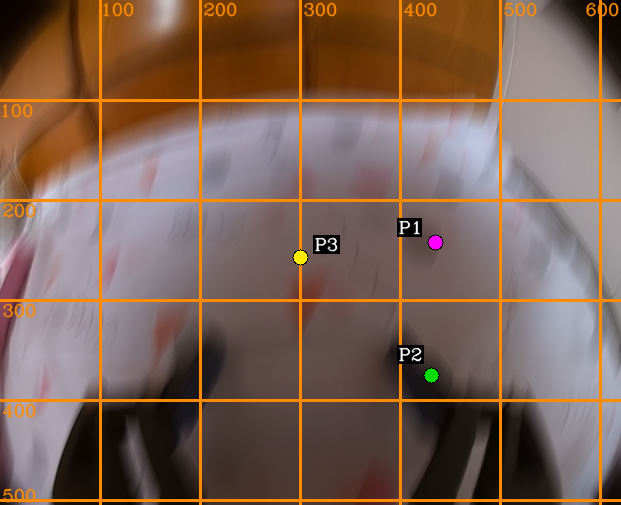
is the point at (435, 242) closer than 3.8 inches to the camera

no

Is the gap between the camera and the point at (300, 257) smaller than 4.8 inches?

no

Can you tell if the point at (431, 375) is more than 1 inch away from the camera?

yes

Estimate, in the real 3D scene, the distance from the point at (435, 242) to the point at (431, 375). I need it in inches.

4.6 inches

